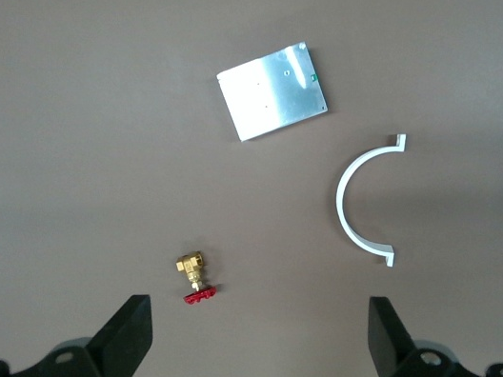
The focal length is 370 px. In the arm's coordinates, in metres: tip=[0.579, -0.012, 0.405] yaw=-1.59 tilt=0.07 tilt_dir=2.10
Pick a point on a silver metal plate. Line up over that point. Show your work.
Silver metal plate: at (272, 91)
Going straight down, the gripper lands at: (293, 184)
Gap right in the picture ≈ -0.024 m
Gap up in the picture ≈ 0.136 m
Picture right, in the arm's axes = (cos(yaw), sin(yaw)) = (cos(-1.59), sin(-1.59)) = (-0.019, -1.000)
Picture up, in the arm's axes = (-sin(yaw), cos(yaw)) = (1.000, -0.019)
Move = gap right × picture right + gap up × picture up = -0.024 × (-0.019, -1.000) + 0.136 × (1.000, -0.019) = (0.136, 0.021) m
Goal = tip + move = (0.579, -0.012) + (0.136, 0.021) = (0.715, 0.009) m
Length of the move = √(0.136² + 0.021²) = 0.138 m
Already lined up (within 0.02 m)? 0.138 ≥ 0.02, so no
